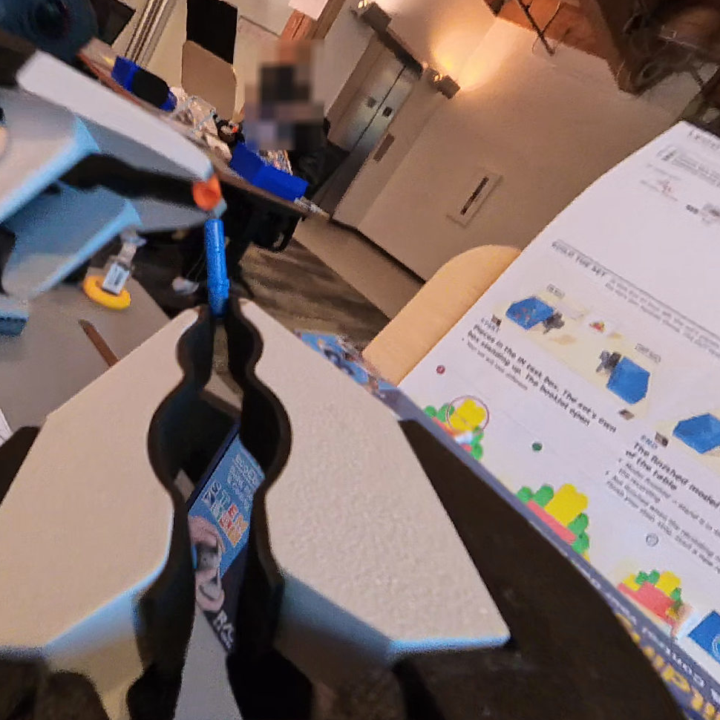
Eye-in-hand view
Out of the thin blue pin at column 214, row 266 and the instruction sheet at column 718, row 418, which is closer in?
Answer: Looks like the thin blue pin.
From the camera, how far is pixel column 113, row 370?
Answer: I'd say 10.1 cm.
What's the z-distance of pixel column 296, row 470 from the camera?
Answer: Around 8.7 cm.
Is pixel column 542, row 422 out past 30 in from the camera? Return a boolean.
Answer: false
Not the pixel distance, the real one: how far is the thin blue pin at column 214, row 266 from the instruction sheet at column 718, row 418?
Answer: About 40.5 cm, straight-line.
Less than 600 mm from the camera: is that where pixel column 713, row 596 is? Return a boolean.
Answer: true
